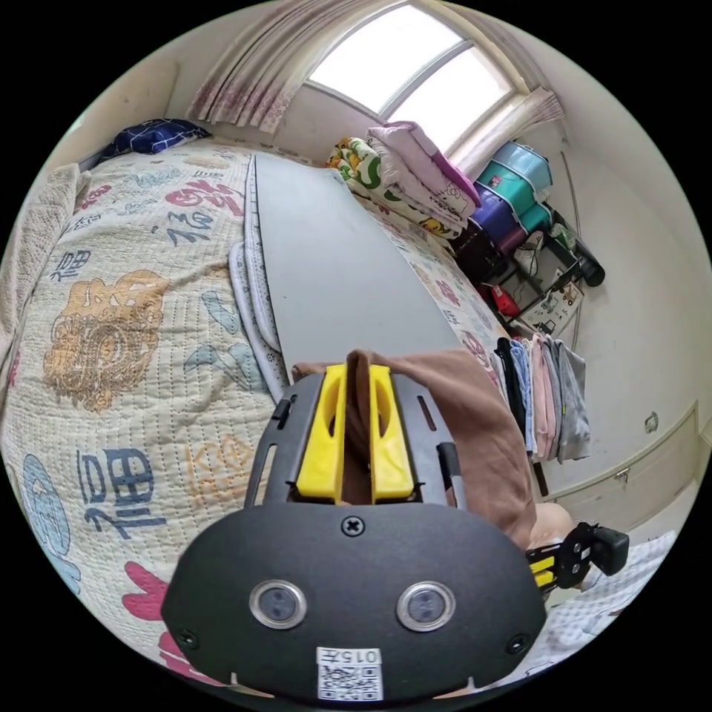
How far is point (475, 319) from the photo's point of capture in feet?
3.496

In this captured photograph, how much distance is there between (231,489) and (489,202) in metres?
2.897

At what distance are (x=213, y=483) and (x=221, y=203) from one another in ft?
2.199

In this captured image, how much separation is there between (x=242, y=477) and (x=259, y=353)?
0.583 ft

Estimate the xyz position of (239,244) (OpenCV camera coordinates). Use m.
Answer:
(-0.266, -0.266, 0.378)

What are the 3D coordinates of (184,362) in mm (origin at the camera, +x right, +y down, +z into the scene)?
(-237, -1, 226)

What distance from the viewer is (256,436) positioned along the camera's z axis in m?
0.241

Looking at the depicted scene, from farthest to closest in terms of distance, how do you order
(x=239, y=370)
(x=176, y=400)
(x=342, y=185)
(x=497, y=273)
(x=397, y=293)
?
(x=497, y=273)
(x=342, y=185)
(x=397, y=293)
(x=239, y=370)
(x=176, y=400)

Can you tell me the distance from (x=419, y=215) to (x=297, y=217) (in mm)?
1343

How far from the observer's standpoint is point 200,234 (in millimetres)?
337

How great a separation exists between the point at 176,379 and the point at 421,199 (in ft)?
5.863

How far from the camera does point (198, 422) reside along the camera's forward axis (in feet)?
0.684

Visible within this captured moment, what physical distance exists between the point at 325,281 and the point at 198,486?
43.1 centimetres

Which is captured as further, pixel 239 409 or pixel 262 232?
pixel 262 232

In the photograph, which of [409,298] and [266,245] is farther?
[409,298]

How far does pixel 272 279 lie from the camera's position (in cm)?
35.2

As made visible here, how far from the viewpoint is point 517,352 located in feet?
2.604

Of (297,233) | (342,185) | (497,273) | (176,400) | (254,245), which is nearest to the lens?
(176,400)

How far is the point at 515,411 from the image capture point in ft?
2.377

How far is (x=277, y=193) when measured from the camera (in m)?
0.563

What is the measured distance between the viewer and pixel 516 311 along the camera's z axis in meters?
2.207

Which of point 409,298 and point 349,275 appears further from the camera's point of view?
point 409,298

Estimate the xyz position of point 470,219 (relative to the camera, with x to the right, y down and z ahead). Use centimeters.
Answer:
(122.9, -156.7, 174.8)
